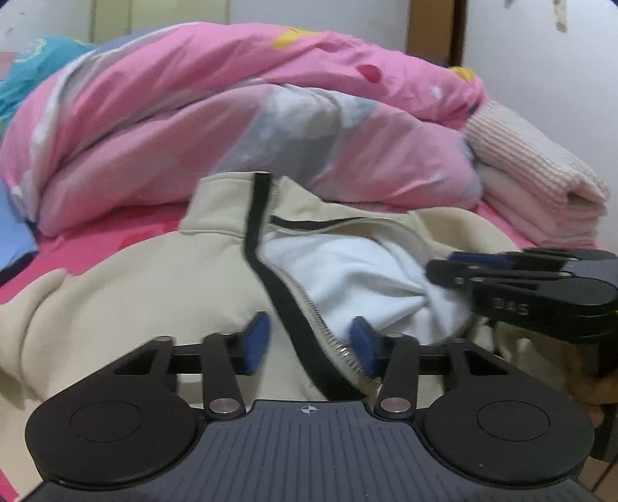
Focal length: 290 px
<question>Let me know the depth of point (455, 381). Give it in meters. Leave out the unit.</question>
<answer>0.068</answer>
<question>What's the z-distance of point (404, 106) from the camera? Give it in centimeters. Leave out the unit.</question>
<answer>46.2</answer>
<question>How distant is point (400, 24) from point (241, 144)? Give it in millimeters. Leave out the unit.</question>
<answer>2657</answer>
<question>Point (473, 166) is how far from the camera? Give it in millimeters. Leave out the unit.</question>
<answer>538</answer>
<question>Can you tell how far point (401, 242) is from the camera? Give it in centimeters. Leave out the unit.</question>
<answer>20.7</answer>
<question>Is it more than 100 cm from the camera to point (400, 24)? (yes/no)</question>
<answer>Yes.</answer>
